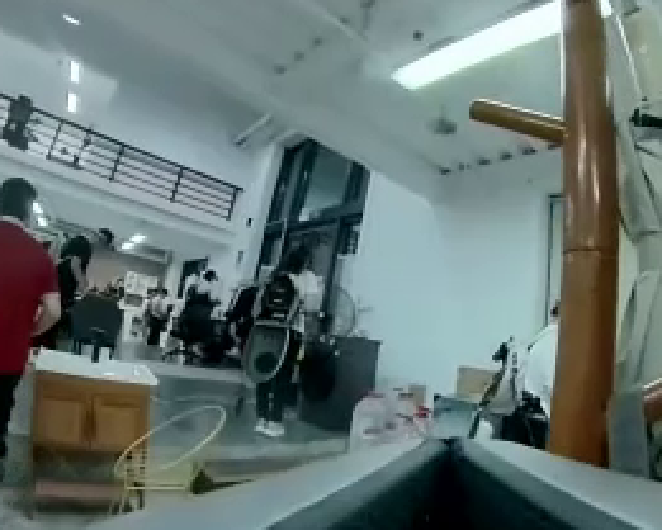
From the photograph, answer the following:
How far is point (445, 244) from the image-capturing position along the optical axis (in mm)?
4011

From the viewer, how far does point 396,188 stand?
4.817 meters

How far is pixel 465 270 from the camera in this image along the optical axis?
3722mm

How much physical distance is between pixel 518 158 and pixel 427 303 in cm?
181.5

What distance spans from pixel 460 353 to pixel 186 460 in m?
2.543

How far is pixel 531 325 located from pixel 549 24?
247.7cm

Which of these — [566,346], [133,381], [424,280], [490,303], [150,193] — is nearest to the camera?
[566,346]

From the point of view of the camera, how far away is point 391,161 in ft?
12.116

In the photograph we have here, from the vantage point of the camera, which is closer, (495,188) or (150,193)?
(495,188)

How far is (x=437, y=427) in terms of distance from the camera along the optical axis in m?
2.938

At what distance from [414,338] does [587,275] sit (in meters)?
4.044

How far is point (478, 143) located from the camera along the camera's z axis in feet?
11.135

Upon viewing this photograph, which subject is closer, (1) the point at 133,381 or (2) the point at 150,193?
(1) the point at 133,381

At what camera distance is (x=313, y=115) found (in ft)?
10.504

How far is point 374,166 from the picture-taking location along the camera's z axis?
3599 mm

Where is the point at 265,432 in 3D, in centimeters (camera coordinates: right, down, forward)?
(-65.3, 152.7, 352.2)

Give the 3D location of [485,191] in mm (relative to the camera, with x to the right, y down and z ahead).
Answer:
(1565, -770, 3689)

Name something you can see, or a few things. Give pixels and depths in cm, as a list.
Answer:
- rack [579, 168]: 19.2 cm
